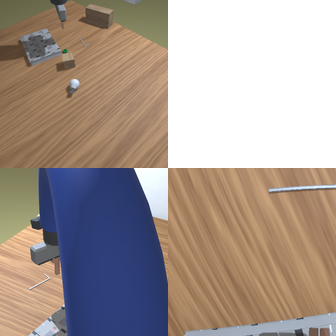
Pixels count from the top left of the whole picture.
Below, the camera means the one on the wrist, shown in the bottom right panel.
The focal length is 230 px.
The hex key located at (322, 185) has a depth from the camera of 18.5 cm.
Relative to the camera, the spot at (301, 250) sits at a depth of 20.6 cm.
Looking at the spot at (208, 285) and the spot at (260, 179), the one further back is the spot at (208, 285).
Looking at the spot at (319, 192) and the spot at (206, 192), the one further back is the spot at (206, 192).
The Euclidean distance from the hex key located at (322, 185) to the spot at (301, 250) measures 6.2 cm.
